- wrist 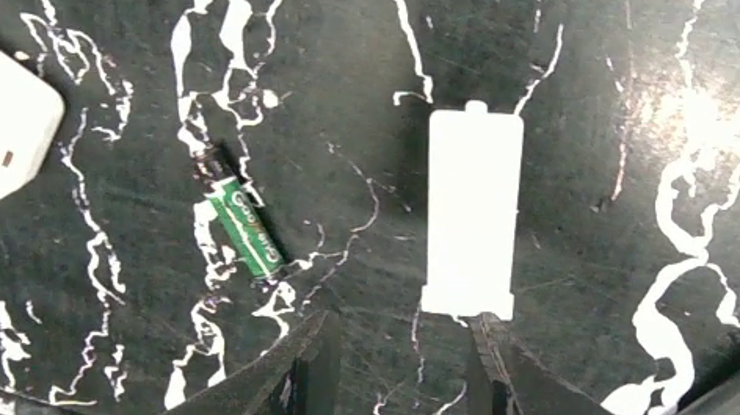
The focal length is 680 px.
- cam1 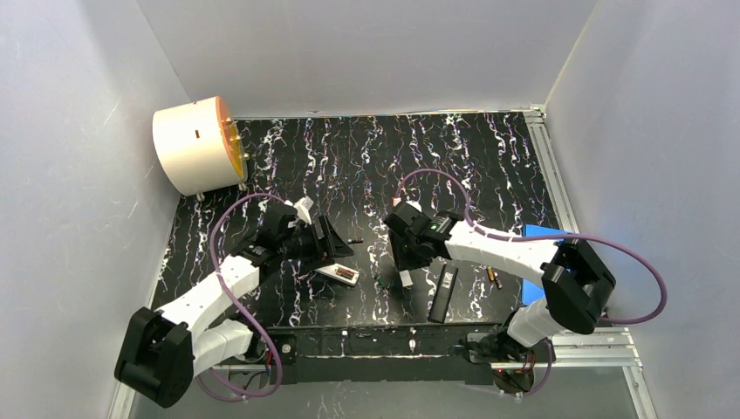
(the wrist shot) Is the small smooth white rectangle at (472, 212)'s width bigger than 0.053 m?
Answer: No.
